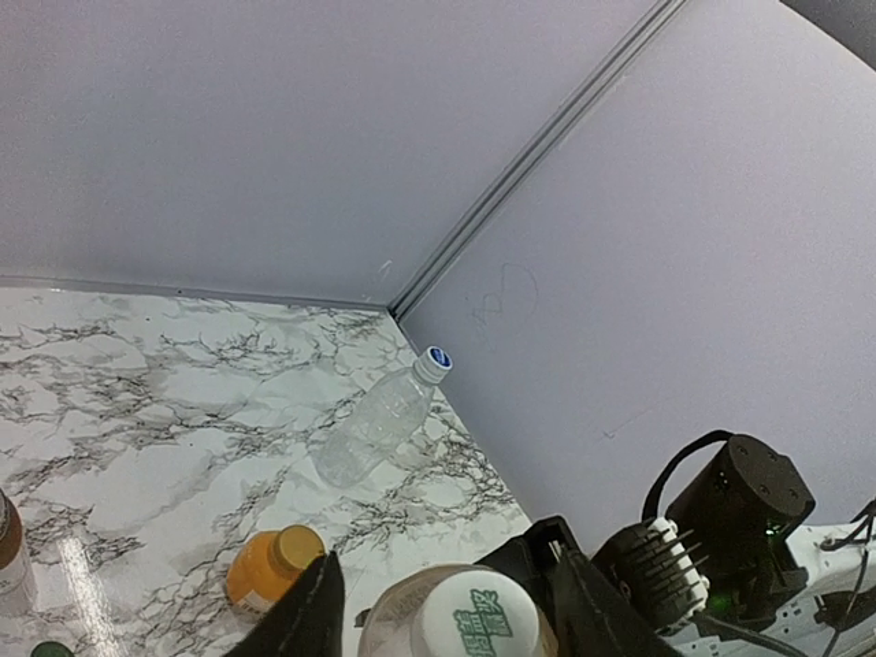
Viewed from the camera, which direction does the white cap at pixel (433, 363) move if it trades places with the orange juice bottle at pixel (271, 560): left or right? left
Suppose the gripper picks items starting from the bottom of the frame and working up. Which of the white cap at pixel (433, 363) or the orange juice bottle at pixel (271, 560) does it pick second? the white cap
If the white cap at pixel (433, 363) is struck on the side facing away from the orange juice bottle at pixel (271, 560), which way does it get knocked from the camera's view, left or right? left
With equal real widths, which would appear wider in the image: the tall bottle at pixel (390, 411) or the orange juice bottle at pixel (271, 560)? the orange juice bottle
